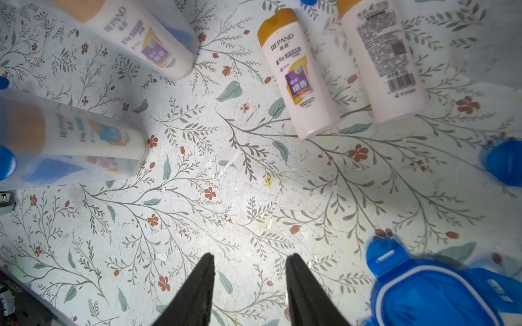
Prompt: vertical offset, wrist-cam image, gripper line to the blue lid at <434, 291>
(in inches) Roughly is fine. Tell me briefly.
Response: Approximately 3 in down.

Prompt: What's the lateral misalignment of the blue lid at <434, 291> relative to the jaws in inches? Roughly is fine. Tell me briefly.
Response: Roughly 6 in right.

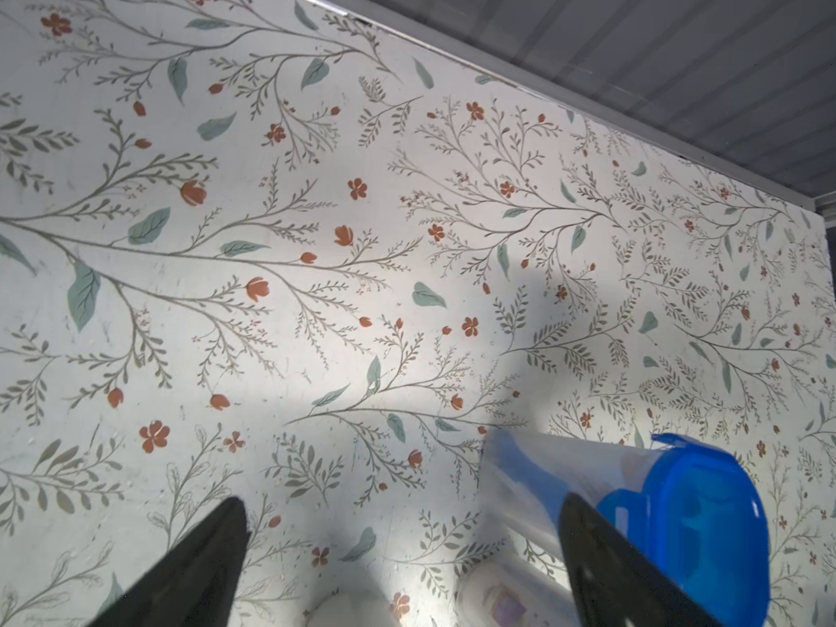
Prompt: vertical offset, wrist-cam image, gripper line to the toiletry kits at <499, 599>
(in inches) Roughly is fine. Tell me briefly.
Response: Approximately 7 in down.

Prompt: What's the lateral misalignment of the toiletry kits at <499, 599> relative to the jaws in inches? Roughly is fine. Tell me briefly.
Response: Roughly 3 in right.

